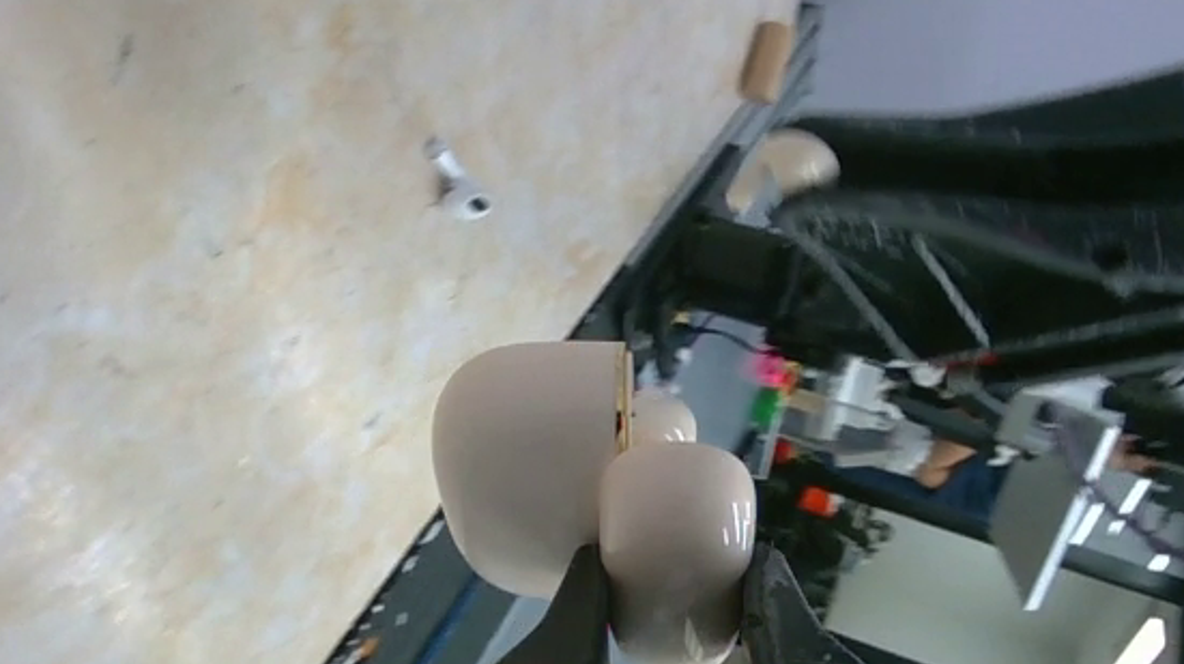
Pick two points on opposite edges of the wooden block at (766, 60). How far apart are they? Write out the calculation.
Real size ≈ 5.7 cm
Endpoints: (756, 101), (776, 22)
Size in the image = √((776 - 756)² + (101 - 22)²) = 81 px
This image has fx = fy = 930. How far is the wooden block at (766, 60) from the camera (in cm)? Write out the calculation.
Depth = focal length · real size / size in the image = 930 · 5.7 / 81 = 65.4 cm
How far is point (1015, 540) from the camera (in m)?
1.288
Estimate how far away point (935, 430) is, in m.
1.238
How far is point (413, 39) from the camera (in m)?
0.289
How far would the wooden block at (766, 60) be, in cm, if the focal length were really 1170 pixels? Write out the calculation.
Depth = focal length · real size / size in the image = 1170 · 5.7 / 81 = 82.3 cm
